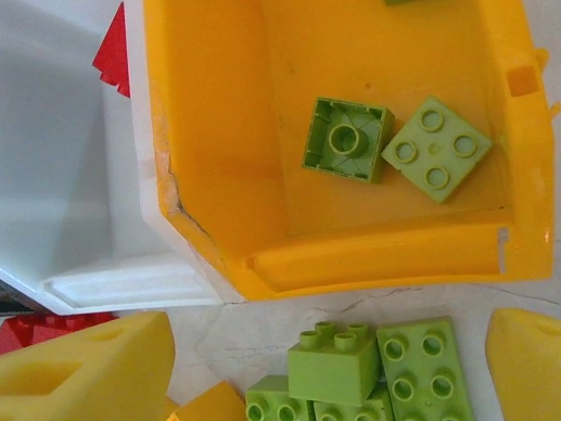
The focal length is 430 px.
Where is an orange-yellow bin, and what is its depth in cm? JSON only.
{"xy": [269, 18], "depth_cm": 22.1}
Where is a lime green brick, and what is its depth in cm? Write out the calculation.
Position in the image: (424, 373)
Edge pixels: (389, 387), (462, 371)
Apparent size = √((462 − 389)² + (387 − 371)²) = 75 px
True size ≈ 3.0 cm
Depth = focal length × true size ÷ apparent size = 430 × 3.0 ÷ 75 = 17.2 cm
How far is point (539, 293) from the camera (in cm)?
17.0
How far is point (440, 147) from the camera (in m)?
0.166
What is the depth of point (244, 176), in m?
0.180
